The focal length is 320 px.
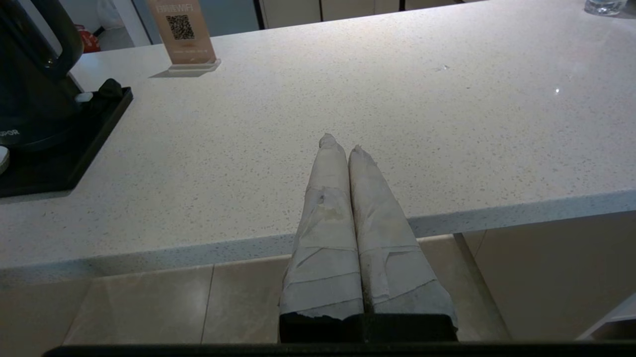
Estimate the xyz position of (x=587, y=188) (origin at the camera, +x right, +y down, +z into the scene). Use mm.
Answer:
(274, 7, 331)

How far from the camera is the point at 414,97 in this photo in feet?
1.553

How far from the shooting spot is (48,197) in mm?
401

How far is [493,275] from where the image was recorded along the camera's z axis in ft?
3.526

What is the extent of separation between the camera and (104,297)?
1.281m

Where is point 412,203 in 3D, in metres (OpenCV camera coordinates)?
(0.094, 0.022, 0.334)

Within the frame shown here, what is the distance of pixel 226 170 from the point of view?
1.317ft

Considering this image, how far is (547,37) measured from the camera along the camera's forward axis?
0.564 m

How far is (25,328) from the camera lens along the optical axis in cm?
105.1

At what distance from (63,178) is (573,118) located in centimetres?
65.1

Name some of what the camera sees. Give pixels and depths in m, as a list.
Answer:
- tray (65, 159): 0.437 m

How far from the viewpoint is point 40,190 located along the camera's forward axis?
0.411 meters

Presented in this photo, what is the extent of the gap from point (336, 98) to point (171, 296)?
1.133 meters

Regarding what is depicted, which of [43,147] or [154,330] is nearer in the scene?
[43,147]

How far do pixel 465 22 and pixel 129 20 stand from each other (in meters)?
1.838

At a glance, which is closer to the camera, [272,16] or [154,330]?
[154,330]

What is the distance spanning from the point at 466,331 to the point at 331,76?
95.0 cm

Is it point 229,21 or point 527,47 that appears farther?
point 229,21
